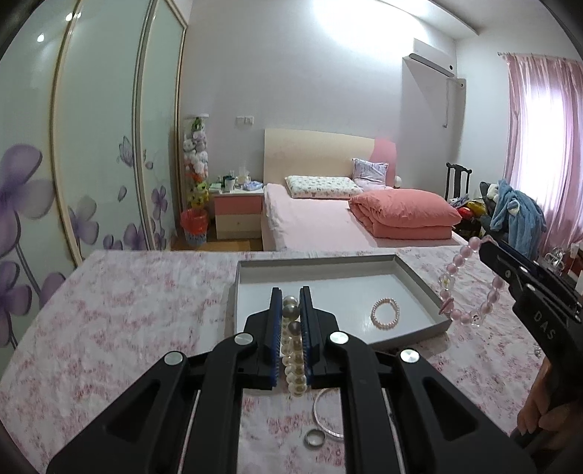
Along the viewing direction, how far away is point (99, 292) (m)? Number only. 0.31
Could you estimate how much farther the grey tray at (421, 281) is from the camera than the worktop at (124, 311) (m)? Number only. 0.08
I'm trying to figure out how much farther back point (462, 128) is than point (393, 288). Any idea (m)? Number only. 1.89
Which one is closer to the lens, point (376, 55) or point (418, 236), in this image? point (418, 236)
Estimate how far from the lens point (464, 148) is. Answer in m. Number only. 2.33
